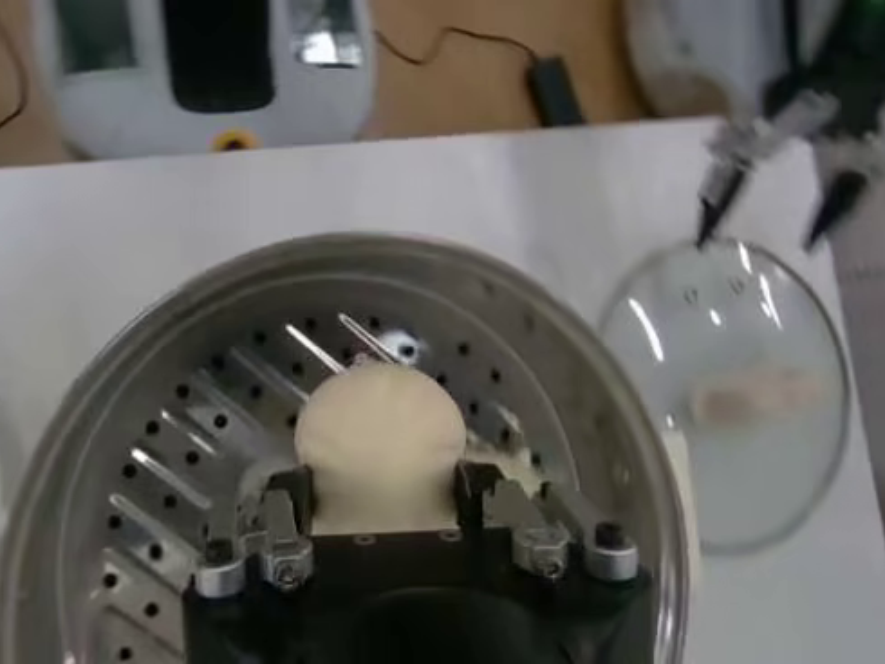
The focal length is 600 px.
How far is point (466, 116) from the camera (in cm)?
134.1
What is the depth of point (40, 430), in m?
0.418
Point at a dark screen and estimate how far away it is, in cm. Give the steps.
Position in the image: (206, 64)
Endpoints: (167, 58), (268, 52)
Size in pixels = sqrt((268 - 167)^2 + (58 - 52)^2) = 101 px
Real size: about 15.1 cm
Depth = focal length * real size / size in pixels = 600 * 15.1 / 101 = 89.7 cm
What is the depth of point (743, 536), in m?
0.534
